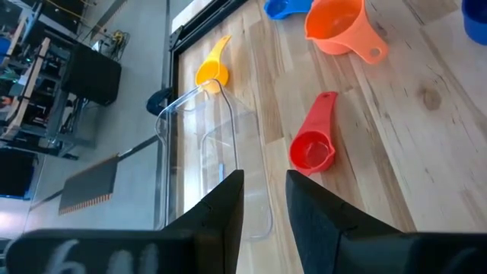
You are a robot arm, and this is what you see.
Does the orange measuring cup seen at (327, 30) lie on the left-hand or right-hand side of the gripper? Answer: Right
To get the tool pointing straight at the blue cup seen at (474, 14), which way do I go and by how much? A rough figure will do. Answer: Right 23 cm, then up 9 cm
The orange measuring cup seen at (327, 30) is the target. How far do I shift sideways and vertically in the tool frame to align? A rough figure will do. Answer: Right 13 cm, then up 9 cm
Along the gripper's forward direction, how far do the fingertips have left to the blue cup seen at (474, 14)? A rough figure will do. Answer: ~19 cm
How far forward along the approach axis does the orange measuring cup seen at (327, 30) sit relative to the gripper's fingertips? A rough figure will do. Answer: ~35 cm
